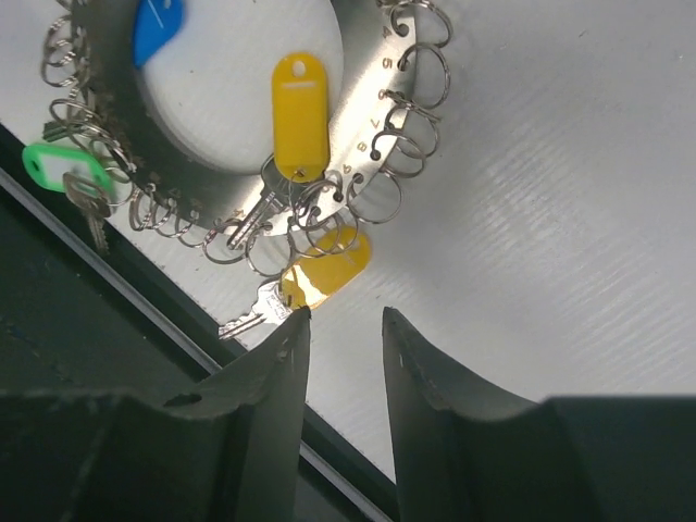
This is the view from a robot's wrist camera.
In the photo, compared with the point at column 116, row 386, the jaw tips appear higher.
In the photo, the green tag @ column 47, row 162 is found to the left of the gripper.
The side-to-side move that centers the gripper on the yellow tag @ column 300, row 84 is 0.7 inches to the left.
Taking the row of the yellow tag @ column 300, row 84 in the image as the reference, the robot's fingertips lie below it.
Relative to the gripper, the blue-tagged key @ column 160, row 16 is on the left.
